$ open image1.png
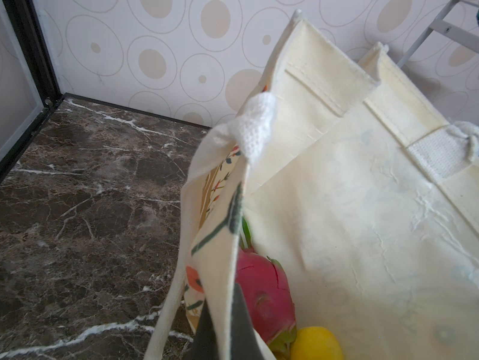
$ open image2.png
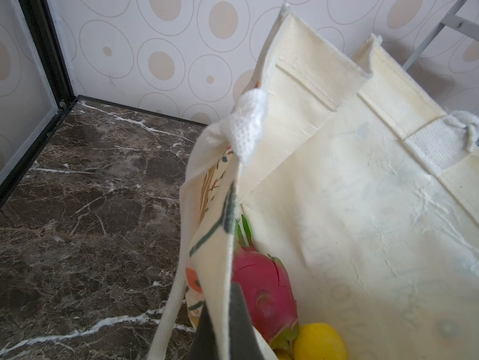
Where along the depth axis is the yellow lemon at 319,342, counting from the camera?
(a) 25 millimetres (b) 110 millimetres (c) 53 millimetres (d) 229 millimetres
d
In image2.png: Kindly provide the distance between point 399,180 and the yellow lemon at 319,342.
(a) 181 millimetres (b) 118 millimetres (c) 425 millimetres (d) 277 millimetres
a
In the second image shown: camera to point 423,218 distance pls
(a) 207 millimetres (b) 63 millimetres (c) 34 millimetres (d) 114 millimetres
a
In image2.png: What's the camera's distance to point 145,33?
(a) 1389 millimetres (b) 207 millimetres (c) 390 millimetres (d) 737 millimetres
c
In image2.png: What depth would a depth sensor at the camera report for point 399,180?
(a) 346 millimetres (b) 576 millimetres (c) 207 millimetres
c
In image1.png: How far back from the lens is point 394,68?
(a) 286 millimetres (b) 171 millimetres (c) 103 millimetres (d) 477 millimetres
b
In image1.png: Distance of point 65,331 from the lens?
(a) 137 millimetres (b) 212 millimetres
b
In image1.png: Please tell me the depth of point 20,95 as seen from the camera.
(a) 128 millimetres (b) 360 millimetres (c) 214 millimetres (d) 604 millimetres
b
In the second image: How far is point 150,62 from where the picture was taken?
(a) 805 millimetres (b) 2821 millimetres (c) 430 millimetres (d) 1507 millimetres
c
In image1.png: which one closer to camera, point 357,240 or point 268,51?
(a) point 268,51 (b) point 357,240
b
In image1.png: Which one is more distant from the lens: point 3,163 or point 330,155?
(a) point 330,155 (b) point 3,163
b
